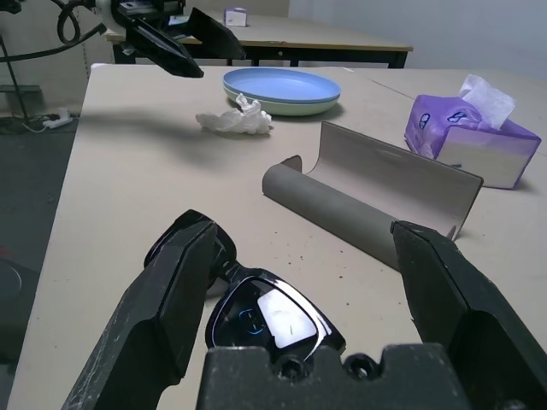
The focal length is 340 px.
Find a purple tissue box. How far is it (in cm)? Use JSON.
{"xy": [447, 131], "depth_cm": 34.0}
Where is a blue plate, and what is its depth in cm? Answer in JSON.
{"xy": [272, 84], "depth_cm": 59.0}
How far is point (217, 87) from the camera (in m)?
0.584
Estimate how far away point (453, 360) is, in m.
0.085
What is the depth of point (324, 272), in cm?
22.5
